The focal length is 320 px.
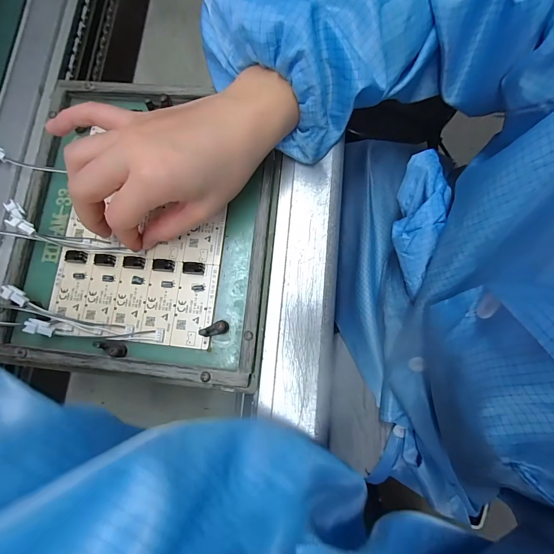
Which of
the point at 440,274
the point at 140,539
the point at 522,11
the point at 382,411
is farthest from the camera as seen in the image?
the point at 382,411

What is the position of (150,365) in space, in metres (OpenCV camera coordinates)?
(-0.092, 0.064, 0.225)

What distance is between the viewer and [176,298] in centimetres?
24.4

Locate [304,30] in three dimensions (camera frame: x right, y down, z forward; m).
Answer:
(0.015, -0.140, 0.187)

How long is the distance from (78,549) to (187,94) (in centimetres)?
30.5

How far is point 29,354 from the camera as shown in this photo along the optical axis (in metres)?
0.225

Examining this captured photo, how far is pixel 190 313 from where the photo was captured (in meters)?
0.242

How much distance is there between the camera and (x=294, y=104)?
0.217 metres

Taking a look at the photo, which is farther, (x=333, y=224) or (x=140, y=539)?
(x=333, y=224)

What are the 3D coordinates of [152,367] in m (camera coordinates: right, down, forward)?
(-0.090, 0.065, 0.224)

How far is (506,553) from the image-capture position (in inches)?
7.21

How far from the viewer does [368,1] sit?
214mm

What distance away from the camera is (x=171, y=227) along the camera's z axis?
0.225 meters

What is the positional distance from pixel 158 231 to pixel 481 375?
23.7cm

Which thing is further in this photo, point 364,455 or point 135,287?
point 364,455

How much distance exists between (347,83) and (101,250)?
0.215 metres

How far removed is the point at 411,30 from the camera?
23.8cm

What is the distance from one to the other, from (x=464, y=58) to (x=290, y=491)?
0.340 metres

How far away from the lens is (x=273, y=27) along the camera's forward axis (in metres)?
0.188

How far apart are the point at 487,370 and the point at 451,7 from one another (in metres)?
0.242

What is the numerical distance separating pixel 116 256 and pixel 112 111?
0.336 feet

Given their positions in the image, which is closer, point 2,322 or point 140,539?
point 140,539

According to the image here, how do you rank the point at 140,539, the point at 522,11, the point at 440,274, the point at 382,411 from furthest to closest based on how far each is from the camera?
the point at 382,411 > the point at 440,274 > the point at 522,11 > the point at 140,539
